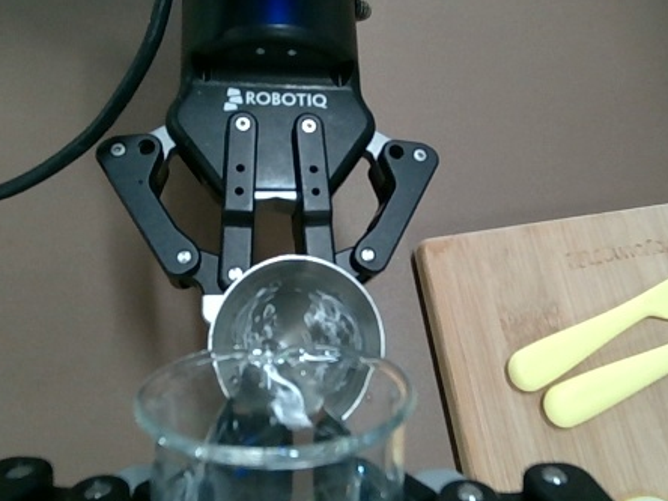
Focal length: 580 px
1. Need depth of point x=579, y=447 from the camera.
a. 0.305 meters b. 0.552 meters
a
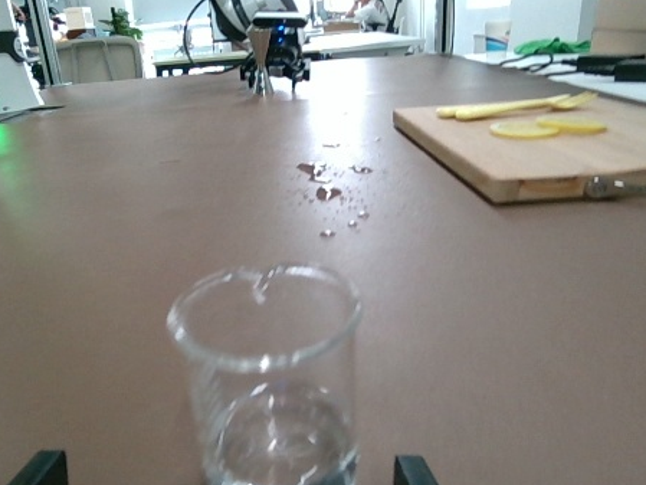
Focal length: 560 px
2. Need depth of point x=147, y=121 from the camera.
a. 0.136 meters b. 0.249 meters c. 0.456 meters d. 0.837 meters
d
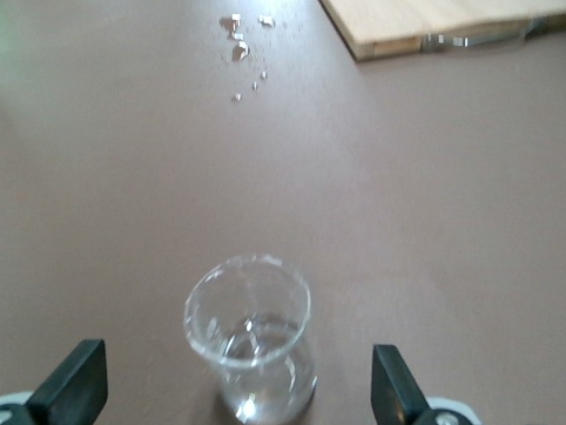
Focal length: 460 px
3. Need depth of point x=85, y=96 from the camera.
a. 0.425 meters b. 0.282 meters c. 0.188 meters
a
